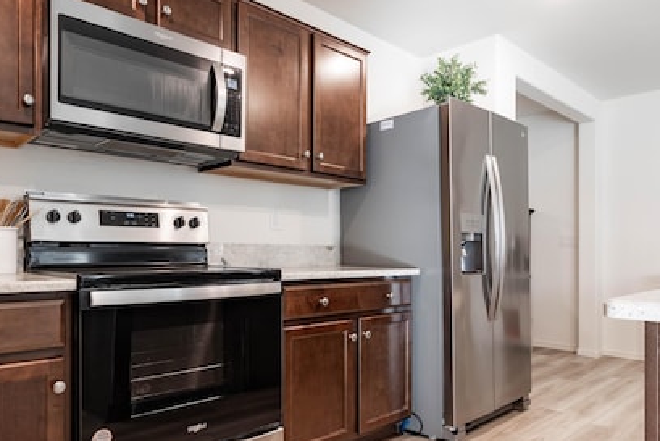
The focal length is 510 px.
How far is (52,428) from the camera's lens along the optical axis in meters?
1.42

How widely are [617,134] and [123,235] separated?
15.3 ft

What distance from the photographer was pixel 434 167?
2.69 metres

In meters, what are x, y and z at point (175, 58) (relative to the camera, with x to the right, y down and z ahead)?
(-0.61, -0.63, 2.07)

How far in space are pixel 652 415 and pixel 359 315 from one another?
5.20ft

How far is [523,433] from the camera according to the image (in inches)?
107

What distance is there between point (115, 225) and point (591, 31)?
319 centimetres

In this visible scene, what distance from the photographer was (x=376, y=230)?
2.97 meters

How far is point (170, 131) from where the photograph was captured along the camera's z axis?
2.03 metres

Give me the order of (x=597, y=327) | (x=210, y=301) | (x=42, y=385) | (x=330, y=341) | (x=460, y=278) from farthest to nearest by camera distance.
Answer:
(x=597, y=327) → (x=460, y=278) → (x=330, y=341) → (x=210, y=301) → (x=42, y=385)

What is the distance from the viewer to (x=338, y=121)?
2808 mm

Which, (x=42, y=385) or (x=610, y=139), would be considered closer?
(x=42, y=385)

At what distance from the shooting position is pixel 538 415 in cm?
301

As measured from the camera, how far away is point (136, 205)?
215 cm

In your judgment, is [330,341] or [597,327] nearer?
[330,341]

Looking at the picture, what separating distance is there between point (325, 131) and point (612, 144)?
3539 millimetres

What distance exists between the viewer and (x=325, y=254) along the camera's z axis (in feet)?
10.2

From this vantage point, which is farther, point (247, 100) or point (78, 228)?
point (247, 100)

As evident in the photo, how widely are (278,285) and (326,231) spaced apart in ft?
3.87

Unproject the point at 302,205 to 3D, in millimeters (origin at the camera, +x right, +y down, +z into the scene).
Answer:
(-162, -77, 3008)

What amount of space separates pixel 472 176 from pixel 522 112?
10.0 ft

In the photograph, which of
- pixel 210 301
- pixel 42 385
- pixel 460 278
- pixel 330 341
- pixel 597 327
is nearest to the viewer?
pixel 42 385

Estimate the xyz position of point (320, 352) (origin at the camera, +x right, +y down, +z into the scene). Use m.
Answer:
(-0.04, 0.58, 2.21)
